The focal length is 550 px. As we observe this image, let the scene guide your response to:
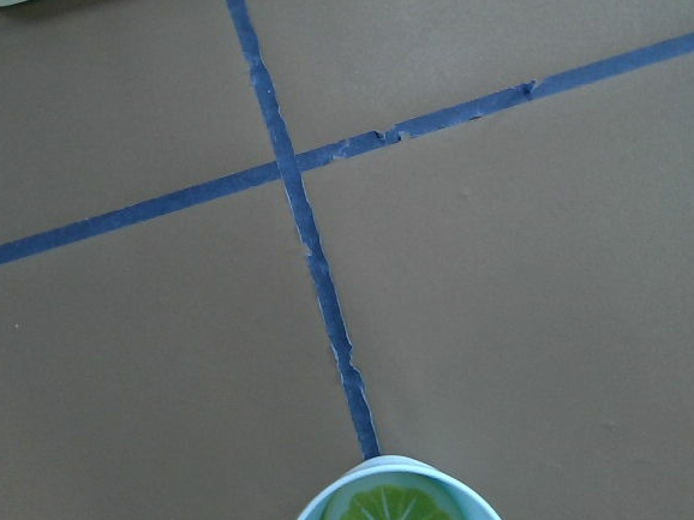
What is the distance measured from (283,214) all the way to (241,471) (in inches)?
4.90

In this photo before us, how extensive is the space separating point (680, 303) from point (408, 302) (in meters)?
0.128

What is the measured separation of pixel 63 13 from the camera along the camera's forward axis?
30.6 centimetres

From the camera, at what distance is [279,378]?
266 millimetres

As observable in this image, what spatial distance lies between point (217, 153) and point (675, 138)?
23.0 centimetres

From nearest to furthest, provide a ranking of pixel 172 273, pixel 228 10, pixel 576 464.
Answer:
pixel 576 464 → pixel 172 273 → pixel 228 10

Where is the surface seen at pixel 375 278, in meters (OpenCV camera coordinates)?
(0.014, 0.009, 0.271)

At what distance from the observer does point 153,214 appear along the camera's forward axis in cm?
28.3

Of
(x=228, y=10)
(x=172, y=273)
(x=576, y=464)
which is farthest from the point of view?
(x=228, y=10)

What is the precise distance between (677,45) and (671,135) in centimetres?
5.0

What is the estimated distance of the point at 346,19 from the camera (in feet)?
0.972

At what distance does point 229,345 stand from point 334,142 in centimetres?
11.4

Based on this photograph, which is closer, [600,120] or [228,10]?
[600,120]

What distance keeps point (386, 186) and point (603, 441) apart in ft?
0.515

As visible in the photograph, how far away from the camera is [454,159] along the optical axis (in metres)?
0.279

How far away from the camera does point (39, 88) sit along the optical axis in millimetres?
299

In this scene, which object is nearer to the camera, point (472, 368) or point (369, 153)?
point (472, 368)

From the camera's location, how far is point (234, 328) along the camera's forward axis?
271mm

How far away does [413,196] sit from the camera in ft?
0.909

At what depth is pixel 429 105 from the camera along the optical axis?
285mm

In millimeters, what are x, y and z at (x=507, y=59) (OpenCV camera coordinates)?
(83, -104, 287)

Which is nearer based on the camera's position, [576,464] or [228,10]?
[576,464]

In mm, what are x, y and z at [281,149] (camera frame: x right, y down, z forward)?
(-34, -57, 285)
